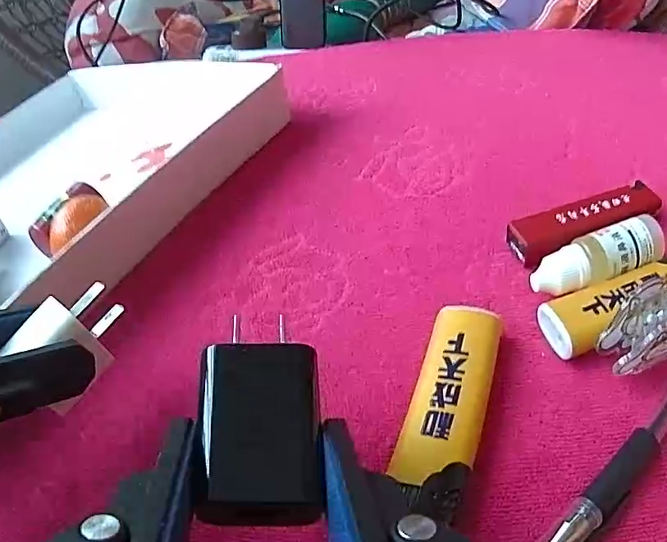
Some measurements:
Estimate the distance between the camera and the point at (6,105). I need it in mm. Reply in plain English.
Roughly 687 mm from the viewpoint.

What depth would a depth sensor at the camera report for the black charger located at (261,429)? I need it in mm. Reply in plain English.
110 mm, roughly.

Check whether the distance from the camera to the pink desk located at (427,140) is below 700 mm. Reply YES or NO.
YES.

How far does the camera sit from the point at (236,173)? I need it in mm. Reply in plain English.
Depth: 286 mm.

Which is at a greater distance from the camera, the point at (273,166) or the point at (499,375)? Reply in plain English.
It would be the point at (273,166).

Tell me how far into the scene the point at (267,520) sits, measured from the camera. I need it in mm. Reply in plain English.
I'd say 101 mm.

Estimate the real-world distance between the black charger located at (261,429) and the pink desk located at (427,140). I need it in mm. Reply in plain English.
Looks like 211 mm.

